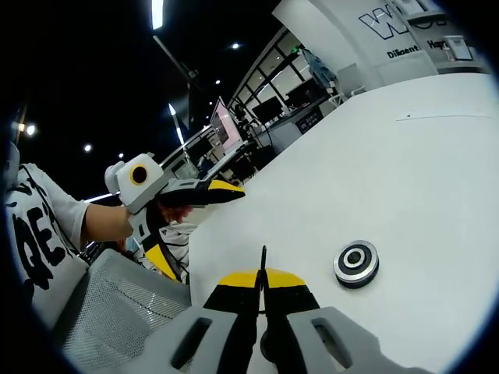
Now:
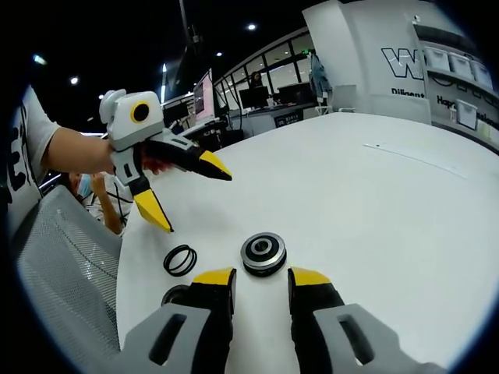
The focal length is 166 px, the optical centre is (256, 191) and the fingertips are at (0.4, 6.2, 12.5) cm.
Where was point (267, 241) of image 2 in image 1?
[360, 251]
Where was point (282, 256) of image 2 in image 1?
[376, 265]
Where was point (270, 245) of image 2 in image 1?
[363, 255]
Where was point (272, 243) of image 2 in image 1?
[365, 253]
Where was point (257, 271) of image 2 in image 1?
[353, 284]
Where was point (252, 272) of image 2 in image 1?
[347, 285]
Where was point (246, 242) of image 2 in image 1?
[337, 255]
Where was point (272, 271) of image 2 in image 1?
[366, 282]
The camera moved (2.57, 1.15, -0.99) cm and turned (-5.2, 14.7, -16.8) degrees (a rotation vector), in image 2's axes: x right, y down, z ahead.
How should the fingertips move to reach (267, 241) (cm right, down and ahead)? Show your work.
Match in image 1: (360, 251)
Lens distortion: too large to triangulate
Estimated depth ~ 14.8 cm
Right of the camera = (x - centre x) * depth / focal length = (267 - 256) * 14.8 / 166 = 1.0 cm
Down from the camera = (y - centre y) * depth / focal length = (241 - 191) * 14.8 / 166 = 4.5 cm
Offset = (right, down, depth) - fingertips = (1.0, 4.5, 14.8) - (0.4, 6.2, 12.5) = (0.6, -1.7, 2.3) cm
Would the fingertips close on that exact spot? no
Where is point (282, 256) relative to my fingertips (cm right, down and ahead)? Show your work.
Match in image 1: (376, 265)
Lens distortion: too large to triangulate
Estimated depth ~ 13.7 cm
Right of the camera ~ 2.3 cm
Down from the camera ~ 5.7 cm
Offset = (right, down, depth) - fingertips = (2.3, 5.7, 13.7) - (0.4, 6.2, 12.5) = (1.9, -0.5, 1.2) cm
Would the fingertips close on that exact spot? maybe
